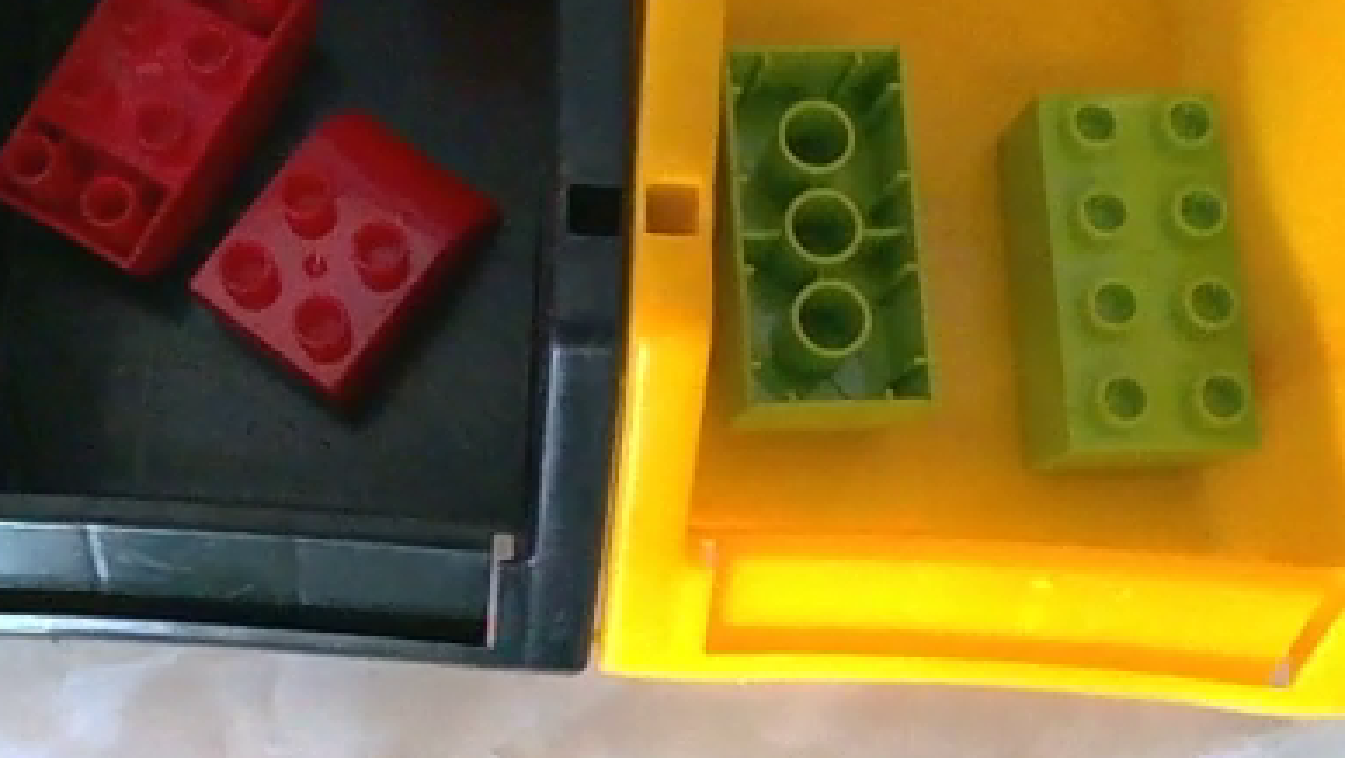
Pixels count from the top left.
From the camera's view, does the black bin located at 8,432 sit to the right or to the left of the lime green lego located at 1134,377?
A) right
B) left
B
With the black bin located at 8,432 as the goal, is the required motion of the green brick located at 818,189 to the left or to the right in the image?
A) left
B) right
A
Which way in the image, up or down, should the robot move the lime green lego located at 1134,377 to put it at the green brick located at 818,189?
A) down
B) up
B
